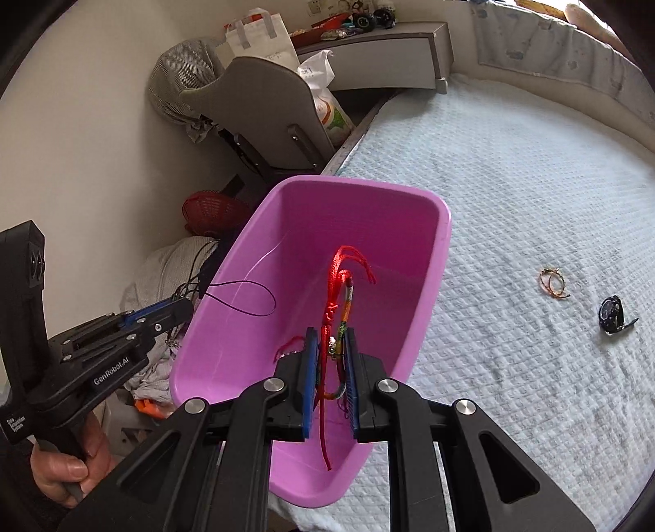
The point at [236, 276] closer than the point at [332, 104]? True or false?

true

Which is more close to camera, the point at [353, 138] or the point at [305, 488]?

point at [305, 488]

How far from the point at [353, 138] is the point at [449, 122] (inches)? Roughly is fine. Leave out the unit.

12

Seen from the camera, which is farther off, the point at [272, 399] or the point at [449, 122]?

point at [449, 122]

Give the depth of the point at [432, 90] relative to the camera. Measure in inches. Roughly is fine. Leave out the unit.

26

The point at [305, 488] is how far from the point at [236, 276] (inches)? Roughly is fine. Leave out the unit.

11

